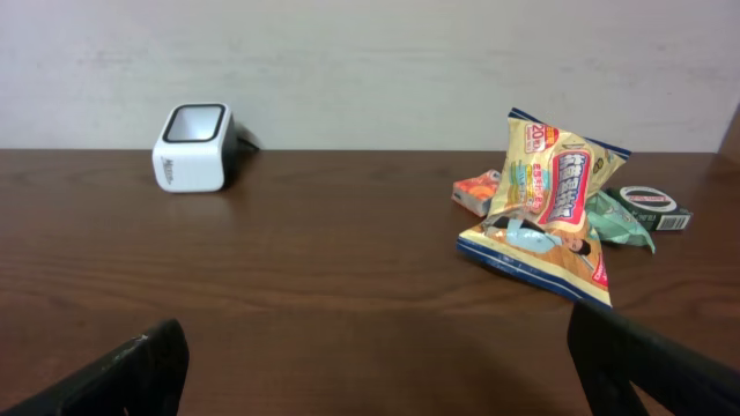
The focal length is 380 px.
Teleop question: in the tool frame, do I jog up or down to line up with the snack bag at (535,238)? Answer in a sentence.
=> To aim directly at the snack bag at (535,238), the end effector must shift, in its own frame, down.
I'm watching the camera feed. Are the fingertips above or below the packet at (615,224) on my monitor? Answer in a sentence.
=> The fingertips appear below the packet at (615,224) in the shot.
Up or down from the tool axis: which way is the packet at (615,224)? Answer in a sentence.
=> To aim directly at the packet at (615,224), the end effector must shift, in its own frame, down.
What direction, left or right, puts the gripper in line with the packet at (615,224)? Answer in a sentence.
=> The lateral correction needed for the packet at (615,224) is to the right.
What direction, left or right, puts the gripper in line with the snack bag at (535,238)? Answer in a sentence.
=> The lateral correction needed for the snack bag at (535,238) is to the right.
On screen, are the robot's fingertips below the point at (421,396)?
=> No.
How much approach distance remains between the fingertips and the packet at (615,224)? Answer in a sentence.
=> The axial distance from the jaws to the packet at (615,224) is 0.266 metres.
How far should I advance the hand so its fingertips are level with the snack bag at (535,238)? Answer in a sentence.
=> The fingertips would draw even with the snack bag at (535,238) after a forward move of 0.212 metres.
